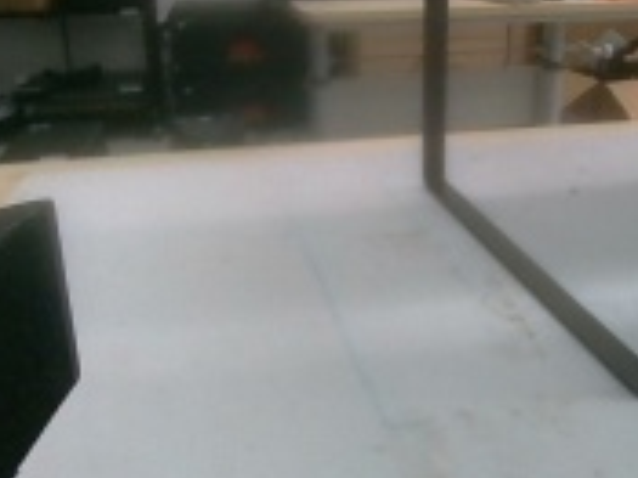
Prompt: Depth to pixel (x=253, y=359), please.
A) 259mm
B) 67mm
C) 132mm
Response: A)

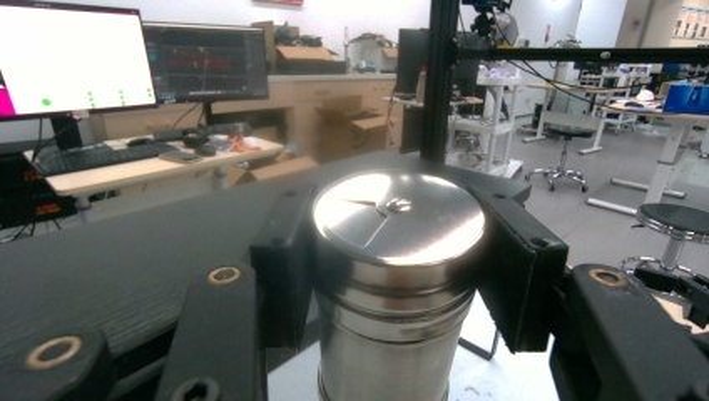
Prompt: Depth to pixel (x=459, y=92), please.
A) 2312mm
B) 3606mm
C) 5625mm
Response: A)

